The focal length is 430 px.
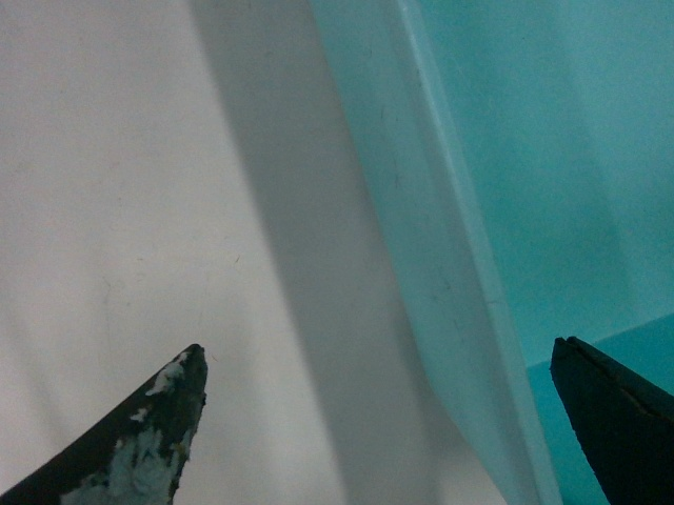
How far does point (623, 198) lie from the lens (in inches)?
6.88

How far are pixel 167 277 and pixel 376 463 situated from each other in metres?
0.106

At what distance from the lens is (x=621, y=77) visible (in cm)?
17.0

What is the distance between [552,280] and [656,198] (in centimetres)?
5.7

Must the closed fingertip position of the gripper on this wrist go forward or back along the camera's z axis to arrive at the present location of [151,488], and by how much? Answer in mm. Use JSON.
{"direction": "back", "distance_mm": 25}

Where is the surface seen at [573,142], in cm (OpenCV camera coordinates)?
(9.2, -4.8, 17.0)

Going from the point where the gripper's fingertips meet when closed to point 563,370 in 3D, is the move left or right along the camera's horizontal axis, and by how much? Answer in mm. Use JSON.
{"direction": "right", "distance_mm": 40}

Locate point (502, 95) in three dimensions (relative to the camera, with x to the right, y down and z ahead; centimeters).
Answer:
(6.1, -6.5, 16.4)

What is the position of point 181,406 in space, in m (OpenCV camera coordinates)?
(-0.032, 0.029, 0.083)

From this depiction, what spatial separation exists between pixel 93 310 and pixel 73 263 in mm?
18

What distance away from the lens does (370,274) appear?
0.533 ft

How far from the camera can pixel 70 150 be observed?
5.70 inches

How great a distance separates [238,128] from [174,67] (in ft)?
0.099

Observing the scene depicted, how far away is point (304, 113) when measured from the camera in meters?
0.155

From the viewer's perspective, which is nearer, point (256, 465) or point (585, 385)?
point (585, 385)

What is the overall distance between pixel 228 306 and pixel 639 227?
17.0 centimetres

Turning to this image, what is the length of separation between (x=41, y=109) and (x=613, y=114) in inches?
8.42

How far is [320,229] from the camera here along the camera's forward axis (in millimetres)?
159

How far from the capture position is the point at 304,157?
0.156 meters

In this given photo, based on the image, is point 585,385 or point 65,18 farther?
point 65,18

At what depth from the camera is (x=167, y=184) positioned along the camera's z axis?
0.490 feet

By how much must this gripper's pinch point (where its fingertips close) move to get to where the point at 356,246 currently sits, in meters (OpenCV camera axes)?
(-0.004, -0.028, 0.061)

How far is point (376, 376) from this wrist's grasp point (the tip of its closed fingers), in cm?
6.8

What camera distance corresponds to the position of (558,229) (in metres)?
0.172
